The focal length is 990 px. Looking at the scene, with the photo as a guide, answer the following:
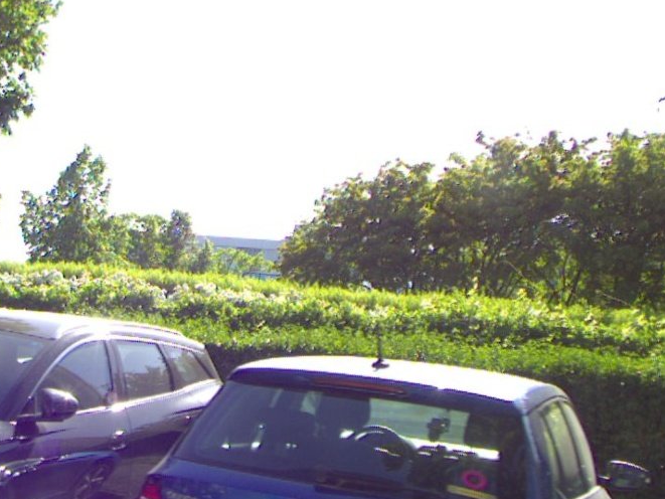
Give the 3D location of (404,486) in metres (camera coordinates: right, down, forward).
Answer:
(0.22, 0.73, 3.28)

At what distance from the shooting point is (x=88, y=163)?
34.1 metres

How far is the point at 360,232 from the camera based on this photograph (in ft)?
95.1

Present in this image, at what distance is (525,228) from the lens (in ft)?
86.3

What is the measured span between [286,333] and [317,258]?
15.9m

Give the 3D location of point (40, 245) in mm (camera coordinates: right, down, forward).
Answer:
(-9888, -222, 33077)

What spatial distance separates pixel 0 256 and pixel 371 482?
66.6ft

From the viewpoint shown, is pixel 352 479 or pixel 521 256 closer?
pixel 352 479

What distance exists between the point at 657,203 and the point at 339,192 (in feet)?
28.8

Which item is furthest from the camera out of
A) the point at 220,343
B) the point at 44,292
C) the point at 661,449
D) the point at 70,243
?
the point at 70,243

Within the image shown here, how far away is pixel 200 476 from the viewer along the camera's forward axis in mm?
3507

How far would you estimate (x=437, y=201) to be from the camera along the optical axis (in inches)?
1080

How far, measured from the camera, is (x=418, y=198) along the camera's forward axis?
97.5ft

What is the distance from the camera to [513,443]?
3.56 m

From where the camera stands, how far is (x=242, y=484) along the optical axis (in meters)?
3.42

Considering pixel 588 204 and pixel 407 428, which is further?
pixel 588 204

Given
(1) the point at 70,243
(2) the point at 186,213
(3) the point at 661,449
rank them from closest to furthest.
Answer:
(3) the point at 661,449 < (1) the point at 70,243 < (2) the point at 186,213

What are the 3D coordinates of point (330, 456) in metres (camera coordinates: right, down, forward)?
(-0.01, 0.69, 3.52)

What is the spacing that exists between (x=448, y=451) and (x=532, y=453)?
270mm

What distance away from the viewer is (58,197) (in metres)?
34.4

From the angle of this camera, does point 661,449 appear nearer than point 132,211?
Yes

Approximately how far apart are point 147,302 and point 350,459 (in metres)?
15.2

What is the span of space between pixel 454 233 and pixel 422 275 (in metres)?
1.81
